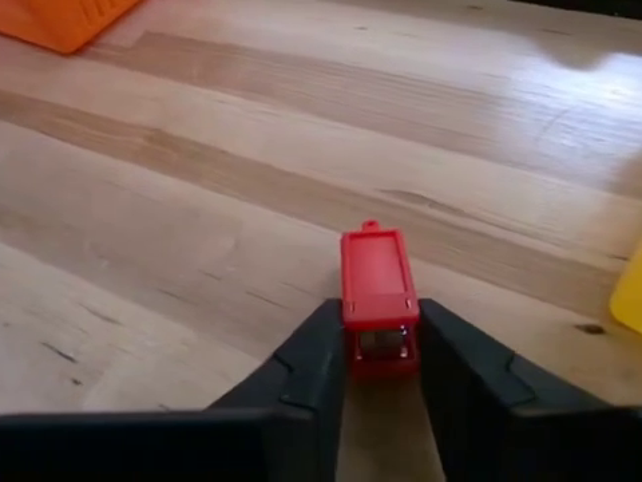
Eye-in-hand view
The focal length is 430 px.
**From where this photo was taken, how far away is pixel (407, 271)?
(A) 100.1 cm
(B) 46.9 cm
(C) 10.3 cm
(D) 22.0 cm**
C

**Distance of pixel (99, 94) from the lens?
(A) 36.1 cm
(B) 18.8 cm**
B

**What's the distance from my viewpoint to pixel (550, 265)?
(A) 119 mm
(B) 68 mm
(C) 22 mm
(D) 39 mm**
A

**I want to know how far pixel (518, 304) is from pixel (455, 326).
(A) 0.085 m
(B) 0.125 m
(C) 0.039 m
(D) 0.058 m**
C

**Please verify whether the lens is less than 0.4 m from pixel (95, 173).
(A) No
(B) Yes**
B

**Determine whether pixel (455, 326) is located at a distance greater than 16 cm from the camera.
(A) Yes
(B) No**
B

